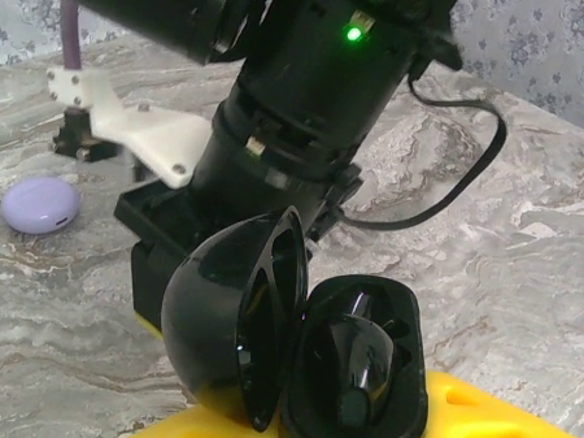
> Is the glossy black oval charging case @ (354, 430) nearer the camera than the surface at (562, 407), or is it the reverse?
glossy black oval charging case @ (354, 430)
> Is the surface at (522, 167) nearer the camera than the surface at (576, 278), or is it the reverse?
surface at (576, 278)
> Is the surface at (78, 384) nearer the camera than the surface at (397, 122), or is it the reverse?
surface at (78, 384)
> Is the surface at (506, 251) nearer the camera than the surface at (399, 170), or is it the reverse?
surface at (506, 251)
